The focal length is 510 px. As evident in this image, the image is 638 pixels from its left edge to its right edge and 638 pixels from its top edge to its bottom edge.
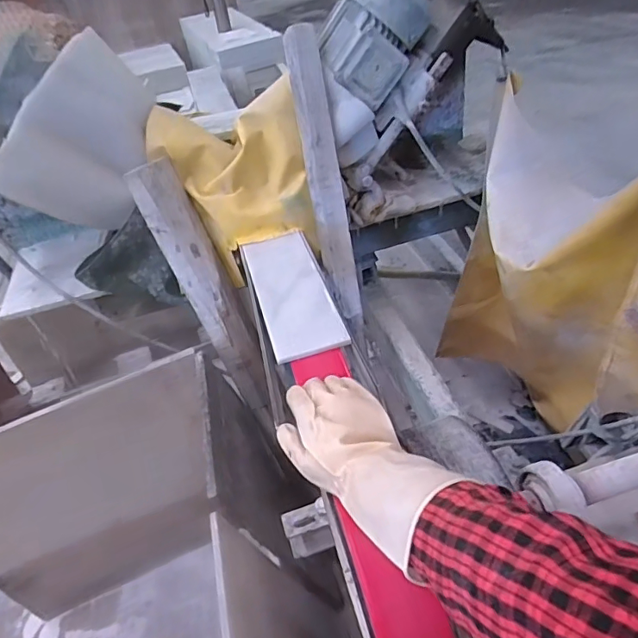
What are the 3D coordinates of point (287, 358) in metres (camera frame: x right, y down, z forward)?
(-0.041, 0.051, 0.662)

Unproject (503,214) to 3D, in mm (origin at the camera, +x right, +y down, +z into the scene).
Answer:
(331, -188, 910)

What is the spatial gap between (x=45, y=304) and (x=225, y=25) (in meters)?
2.013

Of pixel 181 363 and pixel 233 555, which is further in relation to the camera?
pixel 181 363

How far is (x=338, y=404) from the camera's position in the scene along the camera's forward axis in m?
0.539

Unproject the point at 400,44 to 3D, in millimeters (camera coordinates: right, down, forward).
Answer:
(143, -481, 887)

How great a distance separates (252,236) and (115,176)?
0.246 metres

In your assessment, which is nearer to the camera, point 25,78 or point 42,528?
point 25,78

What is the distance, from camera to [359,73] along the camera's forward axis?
850 mm

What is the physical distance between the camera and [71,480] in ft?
3.327

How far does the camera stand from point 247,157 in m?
0.899

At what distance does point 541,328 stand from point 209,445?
619 millimetres

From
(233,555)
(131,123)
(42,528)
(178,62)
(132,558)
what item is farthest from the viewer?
(178,62)

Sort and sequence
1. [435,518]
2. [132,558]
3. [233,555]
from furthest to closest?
[132,558] → [233,555] → [435,518]

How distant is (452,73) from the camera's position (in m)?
1.120

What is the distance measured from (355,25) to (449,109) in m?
0.387

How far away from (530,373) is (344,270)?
1.568 ft

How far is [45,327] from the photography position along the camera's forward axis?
5.056 ft

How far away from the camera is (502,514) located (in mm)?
316

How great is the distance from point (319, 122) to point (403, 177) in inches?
10.67

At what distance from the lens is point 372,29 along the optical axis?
82.3 cm

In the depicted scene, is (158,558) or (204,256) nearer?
(204,256)

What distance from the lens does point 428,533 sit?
361 millimetres
